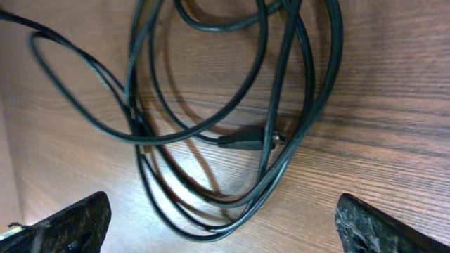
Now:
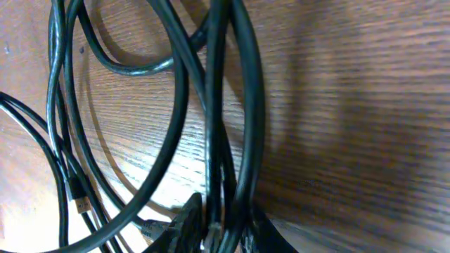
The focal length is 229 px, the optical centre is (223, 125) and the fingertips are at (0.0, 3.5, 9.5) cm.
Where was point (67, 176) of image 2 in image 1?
[135, 125]
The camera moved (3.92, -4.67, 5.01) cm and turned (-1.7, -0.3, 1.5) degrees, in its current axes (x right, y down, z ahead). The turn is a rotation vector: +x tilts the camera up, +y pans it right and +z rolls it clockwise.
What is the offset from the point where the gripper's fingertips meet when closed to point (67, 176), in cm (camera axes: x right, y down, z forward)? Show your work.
In image 1: (135, 125)
Lens distortion: small
Corrected for the turn = (135, 125) rotated by (1.7, 0.3, -1.5) degrees = (136, 120)
Parallax in x = 136 − 67 = 69 px
Pixels from centre = 136 − 223 = -87 px
Depth = (focal length × move right − pixels from centre × move ahead) / parallax = (229 × 3.92 − (-87) × 5.01) / 69 = (897.68 − (-435.87)) / 69 = 1333.55 / 69 = 19.3 cm
Right of the camera ≈ -13.3 cm
Down from the camera ≈ 4.4 cm
Offset = (right, down, depth) − fingertips = (-13.3, 4.4, 19.3) − (0.0, 3.5, 9.5) = (-13.3, 0.9, 9.8) cm
Between the fingers? no
